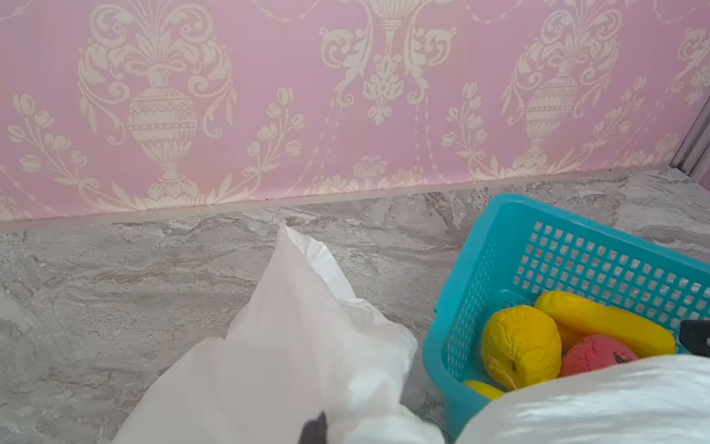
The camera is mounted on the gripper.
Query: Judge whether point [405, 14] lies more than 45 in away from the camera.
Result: No
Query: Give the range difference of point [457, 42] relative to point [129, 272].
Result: That's about 3.5 in.
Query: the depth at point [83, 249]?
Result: Depth: 21.0 in.
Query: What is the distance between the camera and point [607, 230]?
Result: The camera is 20.1 in from point [607, 230].
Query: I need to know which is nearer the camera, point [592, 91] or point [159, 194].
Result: The closer one is point [159, 194].
